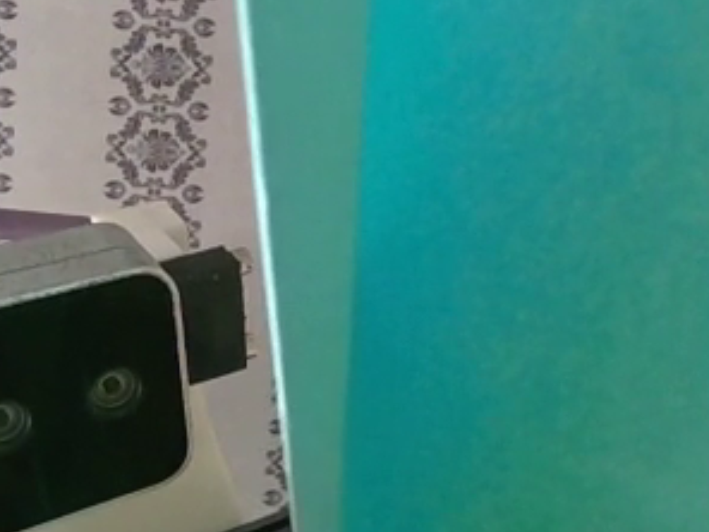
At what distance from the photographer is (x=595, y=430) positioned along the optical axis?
0.12 m

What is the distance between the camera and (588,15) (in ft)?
0.39

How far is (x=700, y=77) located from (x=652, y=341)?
0.106ft

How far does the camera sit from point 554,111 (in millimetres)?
121

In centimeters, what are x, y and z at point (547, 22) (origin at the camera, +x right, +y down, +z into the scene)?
(2.5, -3.1, 12.0)

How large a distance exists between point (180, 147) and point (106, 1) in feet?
0.36

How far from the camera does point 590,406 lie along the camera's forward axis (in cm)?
12.1

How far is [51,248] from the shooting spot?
14.8 centimetres

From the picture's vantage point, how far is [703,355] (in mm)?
115

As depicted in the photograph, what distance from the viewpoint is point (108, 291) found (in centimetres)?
13.8

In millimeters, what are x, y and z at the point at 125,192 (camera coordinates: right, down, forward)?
(-160, -51, 653)

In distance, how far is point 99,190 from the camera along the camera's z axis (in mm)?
647

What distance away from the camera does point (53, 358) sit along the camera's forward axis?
5.44 inches

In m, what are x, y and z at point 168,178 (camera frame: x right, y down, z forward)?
(-0.130, -0.061, 0.654)

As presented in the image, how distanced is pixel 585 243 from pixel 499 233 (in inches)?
0.43

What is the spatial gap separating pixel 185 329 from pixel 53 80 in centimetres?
52.3

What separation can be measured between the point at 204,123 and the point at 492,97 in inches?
21.50
